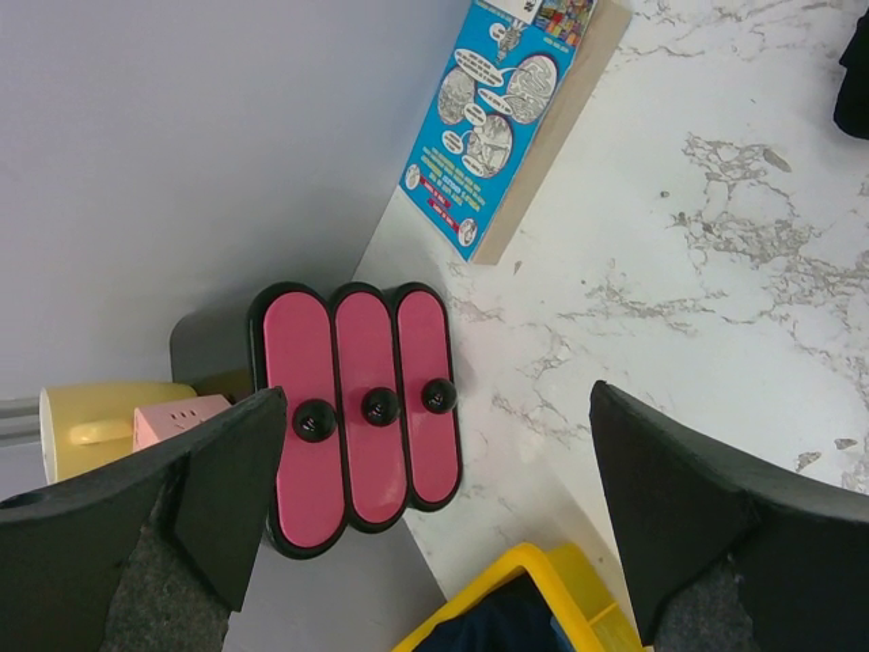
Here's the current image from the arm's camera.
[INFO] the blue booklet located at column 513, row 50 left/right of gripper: Right.
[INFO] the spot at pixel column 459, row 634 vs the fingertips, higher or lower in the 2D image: Lower.
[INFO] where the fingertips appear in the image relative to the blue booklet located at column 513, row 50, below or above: Below.
